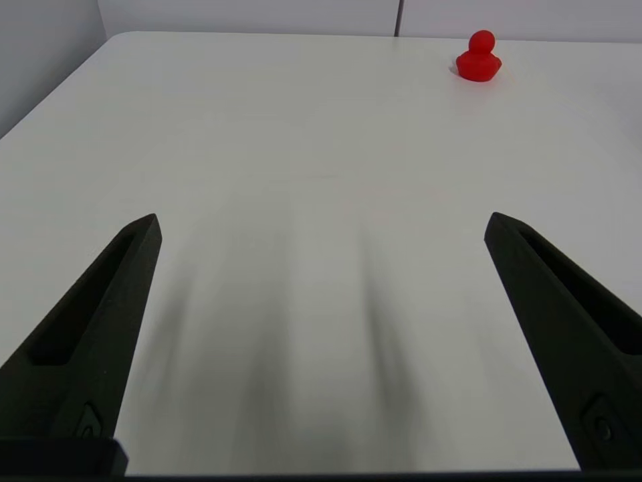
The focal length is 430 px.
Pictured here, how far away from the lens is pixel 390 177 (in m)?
0.330

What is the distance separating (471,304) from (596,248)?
103mm

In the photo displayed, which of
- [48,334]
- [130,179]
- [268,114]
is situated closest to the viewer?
[48,334]

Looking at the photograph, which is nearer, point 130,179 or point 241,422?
point 241,422

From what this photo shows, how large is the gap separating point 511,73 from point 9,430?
22.06 inches

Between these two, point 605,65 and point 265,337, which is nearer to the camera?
point 265,337

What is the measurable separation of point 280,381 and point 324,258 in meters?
0.085

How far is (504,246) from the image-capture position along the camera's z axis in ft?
0.389

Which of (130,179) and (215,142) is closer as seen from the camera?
(130,179)

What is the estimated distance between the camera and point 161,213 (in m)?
0.284

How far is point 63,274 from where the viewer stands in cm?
23.8

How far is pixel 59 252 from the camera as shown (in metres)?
0.251

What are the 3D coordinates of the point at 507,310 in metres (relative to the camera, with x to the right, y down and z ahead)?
(0.100, 0.037, 0.238)

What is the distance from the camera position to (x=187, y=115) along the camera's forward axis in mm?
393

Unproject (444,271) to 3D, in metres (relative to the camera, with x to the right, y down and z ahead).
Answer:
(0.072, 0.018, 0.257)

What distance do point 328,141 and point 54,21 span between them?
1.095 feet

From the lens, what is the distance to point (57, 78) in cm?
45.1

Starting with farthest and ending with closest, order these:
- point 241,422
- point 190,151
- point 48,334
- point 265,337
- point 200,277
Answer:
1. point 190,151
2. point 200,277
3. point 265,337
4. point 241,422
5. point 48,334

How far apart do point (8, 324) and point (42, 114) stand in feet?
0.835

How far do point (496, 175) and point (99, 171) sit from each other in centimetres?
30.3

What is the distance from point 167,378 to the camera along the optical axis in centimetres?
19.4

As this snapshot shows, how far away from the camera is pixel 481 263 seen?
0.264 m

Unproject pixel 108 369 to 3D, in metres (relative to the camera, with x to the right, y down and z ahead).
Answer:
(-0.041, 0.025, 0.080)
